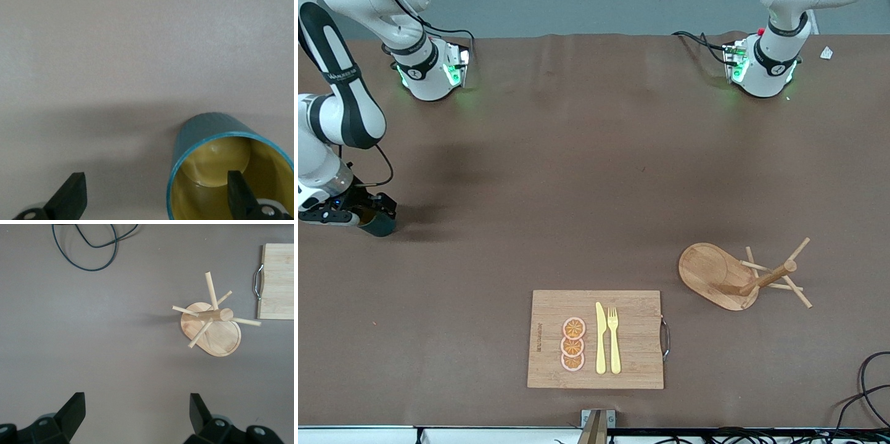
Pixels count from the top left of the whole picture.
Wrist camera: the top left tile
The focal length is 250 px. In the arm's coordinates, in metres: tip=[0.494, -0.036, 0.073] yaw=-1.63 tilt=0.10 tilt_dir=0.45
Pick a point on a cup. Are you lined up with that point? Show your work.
Cup: pixel (213, 162)
Spot straight below the gripper: (165, 146)
Error right in the image ≈ 0.046 m
Error up in the image ≈ -0.014 m
Image right, in the arm's axes = (cos(yaw), sin(yaw)) = (cos(-1.63), sin(-1.63)) = (-0.059, -0.998)
Image up, in the arm's axes = (-sin(yaw), cos(yaw)) = (0.998, -0.059)
Move = error right × image right + error up × image up = 0.046 × (-0.059, -0.998) + (-0.014) × (0.998, -0.059) = (-0.017, -0.045) m
New position = tip + move = (0.494, -0.036) + (-0.017, -0.045) = (0.477, -0.081) m
Length of the move = √((-0.017)² + (-0.045)²) = 0.048 m
Lined up (within 0.02 m)? 0.048 ≥ 0.02, so no
